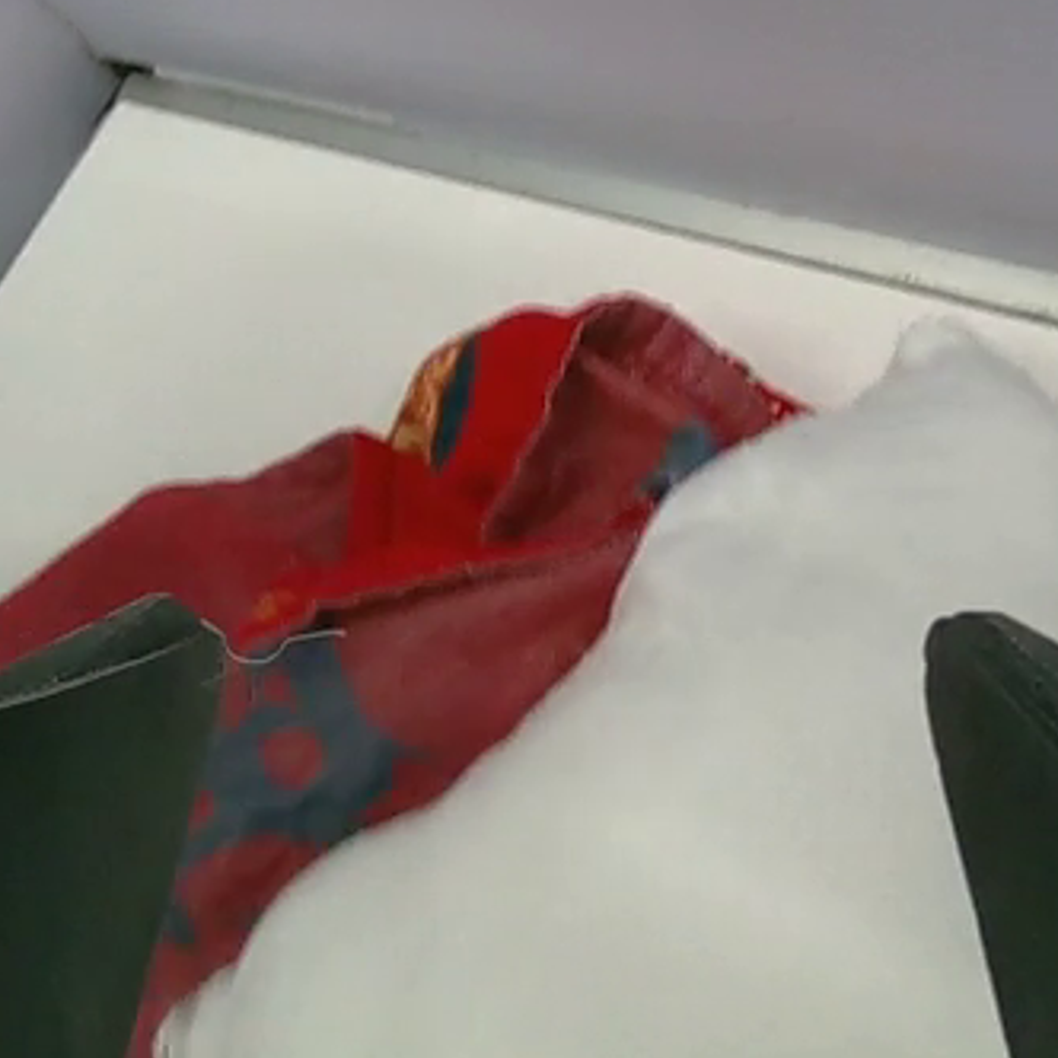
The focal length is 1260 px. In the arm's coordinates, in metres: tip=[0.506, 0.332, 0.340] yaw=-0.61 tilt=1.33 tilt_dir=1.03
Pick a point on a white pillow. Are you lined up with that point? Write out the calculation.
White pillow: at (642, 995)
Spot straight below the gripper: (758, 837)
Offset right in the picture ~ -0.027 m
Offset up in the picture ~ -0.033 m
Picture right, in the arm's axes = (cos(yaw), sin(yaw)) = (cos(-0.61), sin(-0.61)) = (0.820, -0.573)
Picture up, in the arm's axes = (-sin(yaw), cos(yaw)) = (0.573, 0.820)
Move = offset right * picture right + offset up * picture up = -0.027 * (0.820, -0.573) + (-0.033) * (0.573, 0.820) = (-0.041, -0.012) m
Goal = tip + move = (0.506, 0.332) + (-0.041, -0.012) = (0.465, 0.320) m
Length of the move = sqrt((-0.041)**2 + (-0.012)**2) = 0.043 m
Lined up (within 0.02 m)? 0.043 >= 0.02, so no
